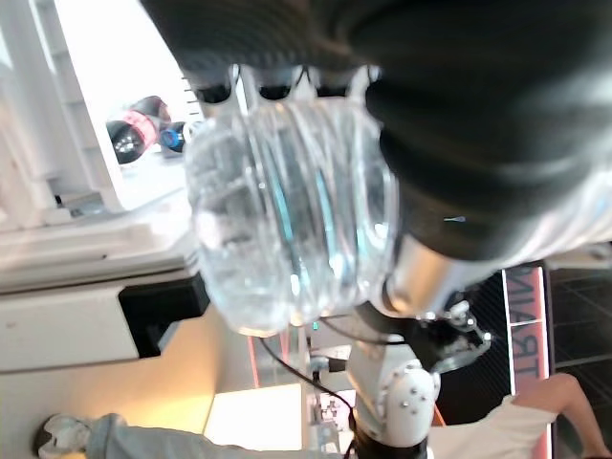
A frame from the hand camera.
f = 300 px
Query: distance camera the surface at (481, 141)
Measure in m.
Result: It's about 0.056 meters away.
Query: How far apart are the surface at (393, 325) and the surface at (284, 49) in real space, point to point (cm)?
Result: Around 21.9 centimeters.
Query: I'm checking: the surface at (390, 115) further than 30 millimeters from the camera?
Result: yes
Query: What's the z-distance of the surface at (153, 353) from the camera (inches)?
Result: 5.9 inches, roughly.
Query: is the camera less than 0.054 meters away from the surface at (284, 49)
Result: no
